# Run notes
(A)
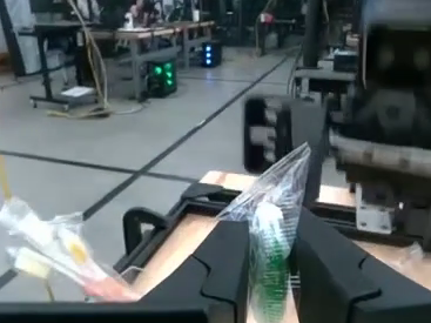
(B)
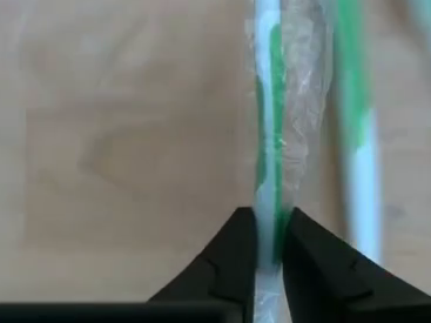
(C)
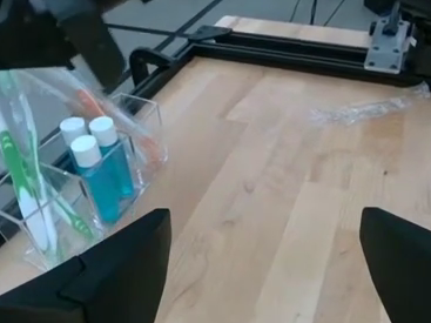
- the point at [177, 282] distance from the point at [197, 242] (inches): 1.8
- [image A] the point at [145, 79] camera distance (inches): 193.2
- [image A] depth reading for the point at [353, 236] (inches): 22.8
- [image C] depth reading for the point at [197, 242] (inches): 14.4
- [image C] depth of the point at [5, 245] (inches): 14.9
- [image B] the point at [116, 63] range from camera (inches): 4.6
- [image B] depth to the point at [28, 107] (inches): 4.6
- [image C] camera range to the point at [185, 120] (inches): 20.2
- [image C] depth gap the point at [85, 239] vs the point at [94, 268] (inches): 11.7
